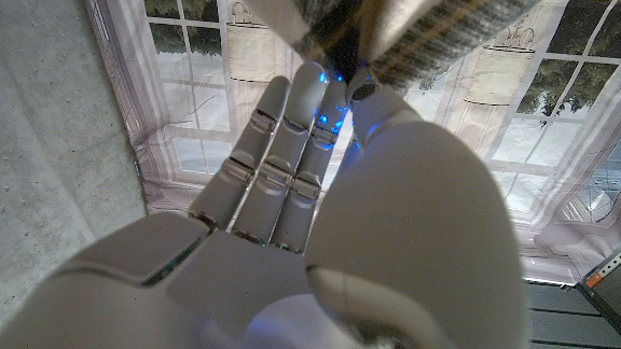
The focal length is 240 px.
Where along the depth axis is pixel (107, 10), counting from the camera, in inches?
21.7 inches
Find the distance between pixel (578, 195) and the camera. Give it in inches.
27.7 inches
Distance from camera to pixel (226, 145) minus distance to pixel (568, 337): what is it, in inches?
-12.8 inches
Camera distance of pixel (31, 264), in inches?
19.5 inches
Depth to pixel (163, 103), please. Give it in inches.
26.0 inches
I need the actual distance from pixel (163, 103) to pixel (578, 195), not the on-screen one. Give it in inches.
47.0 inches
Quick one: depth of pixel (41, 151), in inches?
20.0 inches
